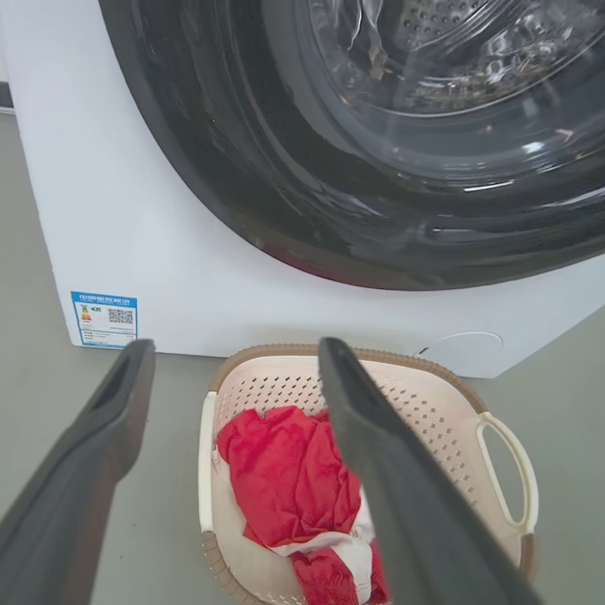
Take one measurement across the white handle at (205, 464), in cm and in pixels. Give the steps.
Real span: about 11.0 cm
Opposite edges: (204, 531), (208, 393)
Apparent span = sqrt((208 - 204)^2 + (531 - 393)^2) = 138 px
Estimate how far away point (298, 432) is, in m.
0.482
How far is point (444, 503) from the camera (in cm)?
5.9
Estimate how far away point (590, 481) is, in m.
0.554
